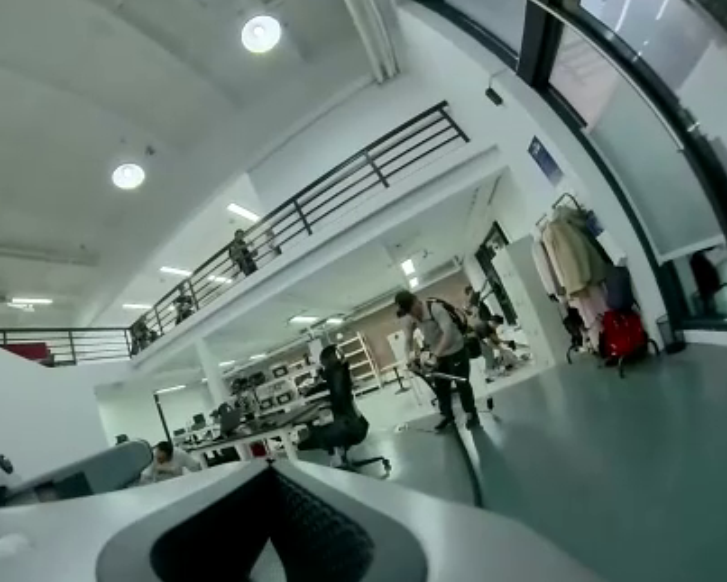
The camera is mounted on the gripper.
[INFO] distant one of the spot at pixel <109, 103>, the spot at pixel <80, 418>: spot at pixel <109, 103>
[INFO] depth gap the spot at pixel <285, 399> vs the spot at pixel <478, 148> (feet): 1.8
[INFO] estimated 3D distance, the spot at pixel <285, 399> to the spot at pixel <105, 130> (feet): 17.3
